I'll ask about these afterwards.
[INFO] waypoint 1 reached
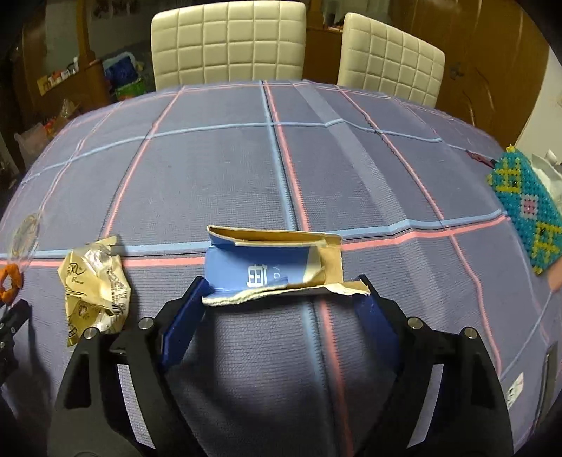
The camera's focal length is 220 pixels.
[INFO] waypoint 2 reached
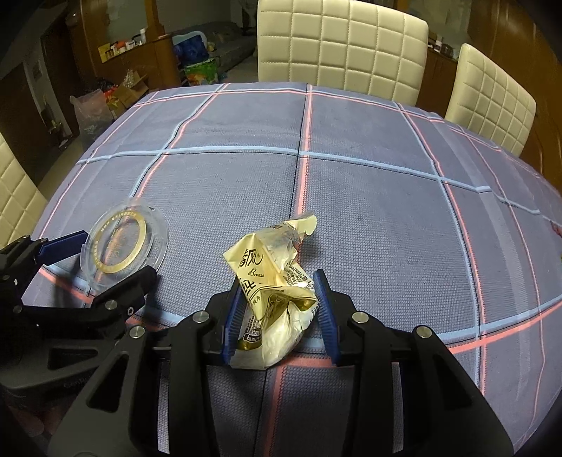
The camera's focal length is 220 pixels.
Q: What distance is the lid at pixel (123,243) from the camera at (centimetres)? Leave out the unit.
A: 14.2
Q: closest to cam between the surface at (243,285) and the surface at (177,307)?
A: surface at (243,285)
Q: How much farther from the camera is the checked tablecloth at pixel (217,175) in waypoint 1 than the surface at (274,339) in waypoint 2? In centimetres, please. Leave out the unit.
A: 9.0
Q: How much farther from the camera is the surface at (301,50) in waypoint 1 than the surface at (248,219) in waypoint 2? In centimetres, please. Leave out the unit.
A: 26.1
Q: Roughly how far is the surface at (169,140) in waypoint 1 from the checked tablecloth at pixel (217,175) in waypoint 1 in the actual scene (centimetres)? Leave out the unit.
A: 9.6
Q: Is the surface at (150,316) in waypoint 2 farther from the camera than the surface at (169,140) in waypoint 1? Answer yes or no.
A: No.
